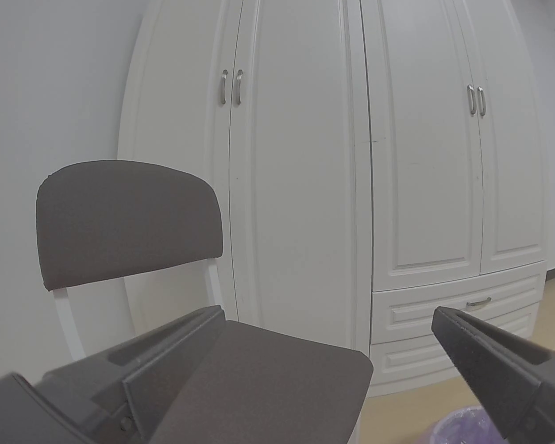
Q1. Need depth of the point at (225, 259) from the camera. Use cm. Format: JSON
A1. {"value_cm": 66.7}

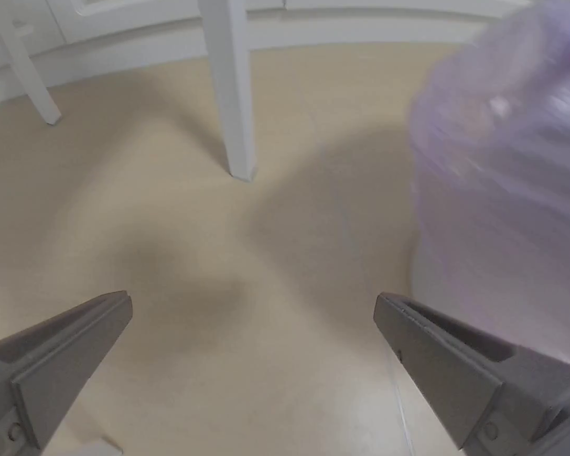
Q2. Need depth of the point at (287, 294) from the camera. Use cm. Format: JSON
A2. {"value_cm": 26.2}

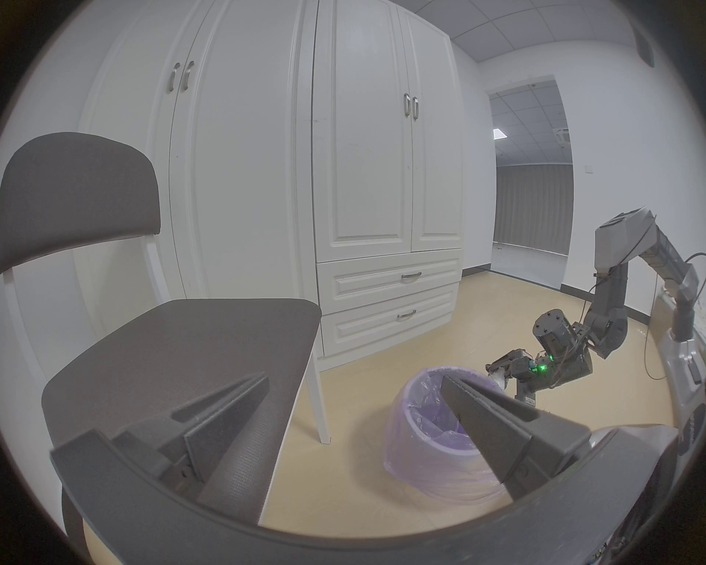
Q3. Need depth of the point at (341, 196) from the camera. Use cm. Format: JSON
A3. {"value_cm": 56.8}

